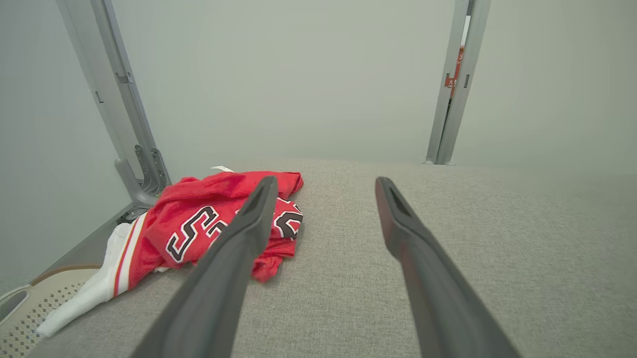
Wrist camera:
depth to the surface at (247, 331): 0.21 m.
depth to the surface at (383, 164): 0.47 m.
depth to the surface at (417, 75): 0.65 m.
depth to the surface at (265, 43): 0.68 m.
depth to the surface at (82, 189): 0.69 m.
